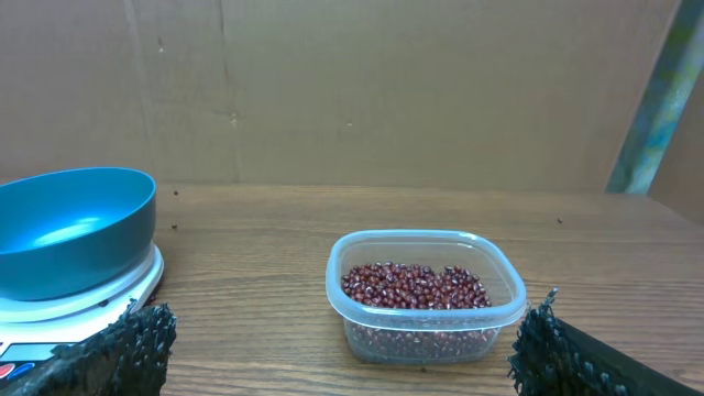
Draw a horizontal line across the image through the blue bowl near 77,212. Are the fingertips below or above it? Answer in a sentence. The fingertips appear below the blue bowl near 77,212 in the image.
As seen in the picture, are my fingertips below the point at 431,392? No.
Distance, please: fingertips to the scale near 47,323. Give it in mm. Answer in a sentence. The separation between the fingertips and the scale near 47,323 measures 331 millimetres.
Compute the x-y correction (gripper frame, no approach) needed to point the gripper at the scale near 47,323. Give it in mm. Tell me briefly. Shift 254 millimetres to the left and 149 millimetres down.
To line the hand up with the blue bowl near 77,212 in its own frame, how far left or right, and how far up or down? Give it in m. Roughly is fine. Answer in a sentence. Move the gripper 0.31 metres to the left and 0.11 metres down.
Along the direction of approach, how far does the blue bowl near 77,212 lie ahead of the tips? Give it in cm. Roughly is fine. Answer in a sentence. The approach depth from the fingertips to the blue bowl near 77,212 is about 28 centimetres.
